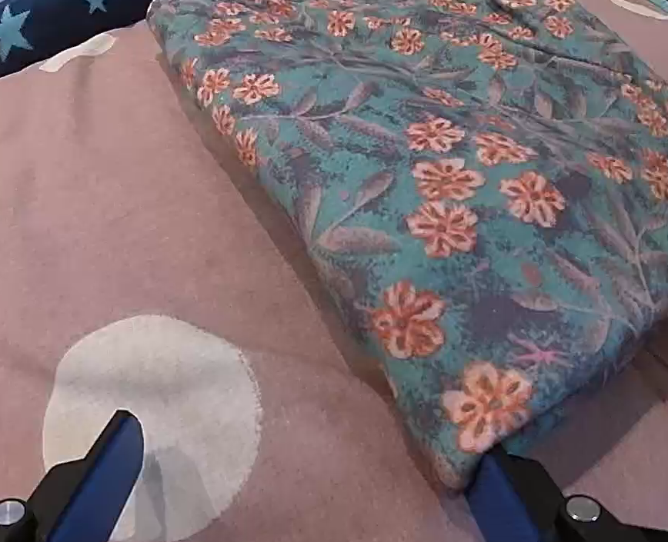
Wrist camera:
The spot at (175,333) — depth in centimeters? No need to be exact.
13
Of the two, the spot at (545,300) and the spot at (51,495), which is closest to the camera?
spot at (51,495)
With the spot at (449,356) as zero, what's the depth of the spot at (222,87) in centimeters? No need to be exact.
8
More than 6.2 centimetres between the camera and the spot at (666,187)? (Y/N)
Y
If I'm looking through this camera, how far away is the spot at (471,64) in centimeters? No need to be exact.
21
